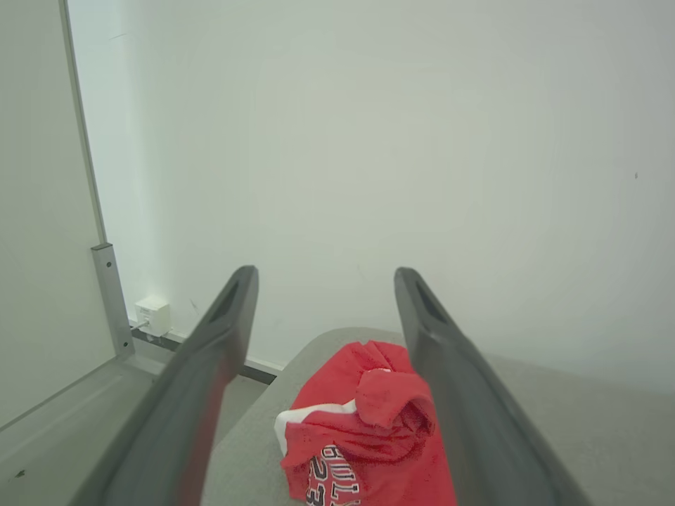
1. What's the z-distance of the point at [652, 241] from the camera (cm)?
51.6
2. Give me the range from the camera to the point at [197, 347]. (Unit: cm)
7.4
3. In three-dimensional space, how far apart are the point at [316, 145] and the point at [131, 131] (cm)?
52.4
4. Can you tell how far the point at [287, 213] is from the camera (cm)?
72.4
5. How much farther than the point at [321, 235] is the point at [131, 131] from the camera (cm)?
12.6
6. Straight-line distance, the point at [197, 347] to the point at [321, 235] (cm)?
63.6
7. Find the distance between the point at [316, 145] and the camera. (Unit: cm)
66.7
